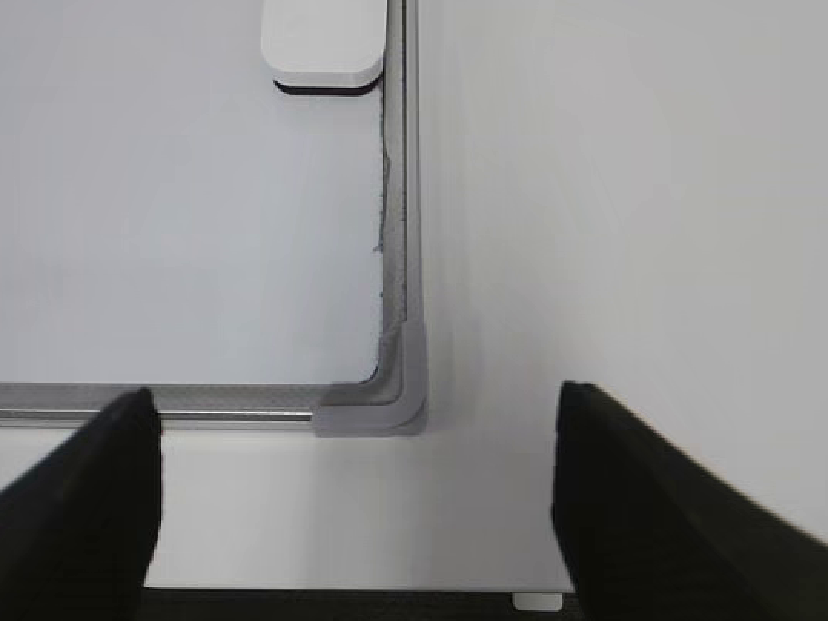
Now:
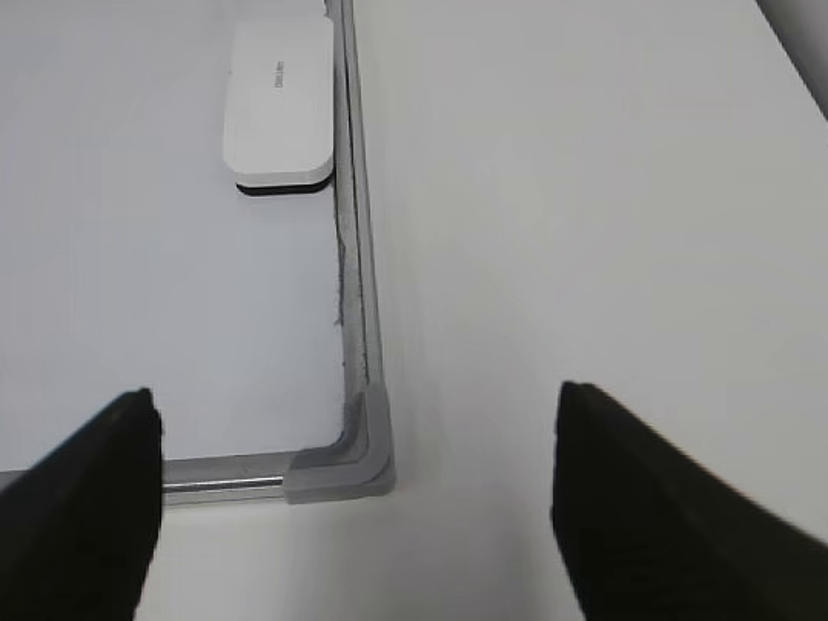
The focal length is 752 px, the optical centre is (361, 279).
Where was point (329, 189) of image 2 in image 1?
[376, 93]
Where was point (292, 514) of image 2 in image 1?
[321, 447]
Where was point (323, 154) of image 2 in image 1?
[371, 55]
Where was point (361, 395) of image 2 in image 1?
[398, 331]
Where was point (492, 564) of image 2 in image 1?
[522, 518]
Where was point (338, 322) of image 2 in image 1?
[378, 248]
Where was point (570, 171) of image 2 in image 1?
[647, 88]
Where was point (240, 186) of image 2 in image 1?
[278, 84]
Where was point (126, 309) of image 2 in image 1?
[153, 216]
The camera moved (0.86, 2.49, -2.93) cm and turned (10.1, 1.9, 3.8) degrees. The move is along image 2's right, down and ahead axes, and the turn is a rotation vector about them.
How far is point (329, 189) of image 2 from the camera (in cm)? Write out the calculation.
In image 1: (376, 93)
Lens distortion: small
Corrected for the turn = (376, 93) rotated by (-10.1, -1.9, -3.8) degrees = (343, 229)
Shift in y = 229 - 189 = 40 px
Pixels from centre = 229 - 279 = -50 px
Depth = (focal length · move down - pixels from centre · move ahead) / shift = (752 · 2.49 - (-50) · (-2.93)) / 40 = (1872.48 - 146.5) / 40 = 1725.98 / 40 = 43.1 cm
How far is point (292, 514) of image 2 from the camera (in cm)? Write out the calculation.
In image 1: (321, 447)
Lens distortion: small
Corrected for the turn = (321, 447) rotated by (-10.1, -1.9, -3.8) degrees = (309, 597)
Shift in y = 597 - 514 = 83 px
Pixels from centre = 597 - 279 = 318 px
Depth = (focal length · move down - pixels from centre · move ahead) / shift = (752 · 2.49 - 318 · (-2.93)) / 83 = (1872.48 - (-931.74)) / 83 = 2804.22 / 83 = 33.8 cm
